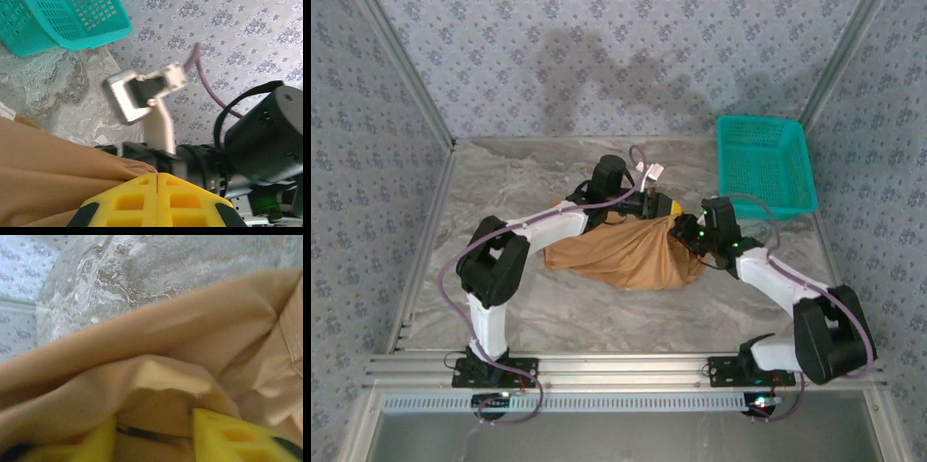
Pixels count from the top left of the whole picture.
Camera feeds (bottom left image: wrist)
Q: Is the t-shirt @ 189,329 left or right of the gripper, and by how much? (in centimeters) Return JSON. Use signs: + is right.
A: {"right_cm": 2.1}
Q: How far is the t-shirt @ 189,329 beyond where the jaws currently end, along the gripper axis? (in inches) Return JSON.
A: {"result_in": 1.3}
